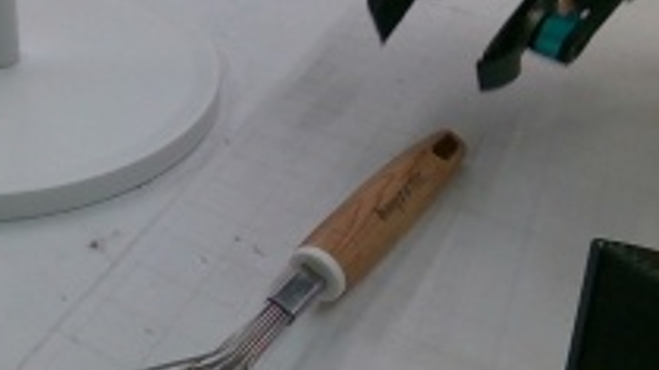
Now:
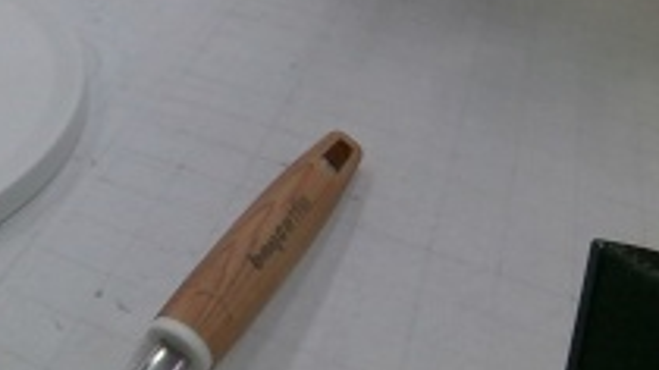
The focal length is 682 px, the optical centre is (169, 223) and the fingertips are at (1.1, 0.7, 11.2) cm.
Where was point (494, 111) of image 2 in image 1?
[585, 130]
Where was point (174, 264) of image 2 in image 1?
[302, 222]
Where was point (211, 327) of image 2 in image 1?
[346, 258]
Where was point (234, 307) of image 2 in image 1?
[364, 247]
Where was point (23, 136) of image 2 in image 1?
[169, 114]
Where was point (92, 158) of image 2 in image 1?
[226, 138]
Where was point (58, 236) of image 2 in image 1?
[200, 194]
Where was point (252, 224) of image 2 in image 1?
[377, 186]
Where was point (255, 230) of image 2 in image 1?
[380, 191]
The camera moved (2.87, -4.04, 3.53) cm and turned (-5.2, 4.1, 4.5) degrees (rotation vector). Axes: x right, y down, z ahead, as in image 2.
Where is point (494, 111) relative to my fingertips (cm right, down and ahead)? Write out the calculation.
In image 1: (585, 130)
Lens distortion: small
With the camera's turn undone = (585, 130) rotated by (5.2, -4.1, -4.5) degrees = (517, 41)
Disparity in y = 41 − 111 = -70 px
Pixels from centre = 41 − 223 = -182 px
Depth = (focal length × move down − pixels from centre × move ahead) / disparity = (682 × (-4.04) − (-182) × 3.53) / (-70) = (-2755.28 − (-642.46)) / (-70) = -2112.82 / (-70) = 30.2 cm
Right of the camera = (x − centre x) × depth / focal length = (494 − 169) × 30.2 / 682 = 14.4 cm
Down from the camera = (y − centre y) × depth / focal length = (111 − 223) × 30.2 / 682 = -5.0 cm
Offset = (right, down, depth) − fingertips = (14.4, -5.0, 30.2) − (1.1, 0.7, 11.2) = (13.3, -5.7, 19.0) cm
Is that point where the fingertips would close? no
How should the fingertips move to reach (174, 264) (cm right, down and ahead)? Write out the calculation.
In image 1: (302, 222)
Lens distortion: small
With the camera's turn undone = (302, 222) rotated by (5.2, -4.1, -4.5) degrees = (250, 152)
Disparity in y = 152 − 264 = -112 px
Pixels from centre = 152 − 223 = -71 px
Depth = (focal length × move down − pixels from centre × move ahead) / disparity = (682 × (-4.04) − (-71) × 3.53) / (-112) = (-2755.28 − (-250.63)) / (-112) = -2504.65 / (-112) = 22.4 cm
Right of the camera = (x − centre x) × depth / focal length = (174 − 169) × 22.4 / 682 = 0.2 cm
Down from the camera = (y − centre y) × depth / focal length = (264 − 223) × 22.4 / 682 = 1.3 cm
Offset = (right, down, depth) − fingertips = (0.2, 1.3, 22.4) − (1.1, 0.7, 11.2) = (-0.9, 0.6, 11.2) cm
Is that point where the fingertips would close? no
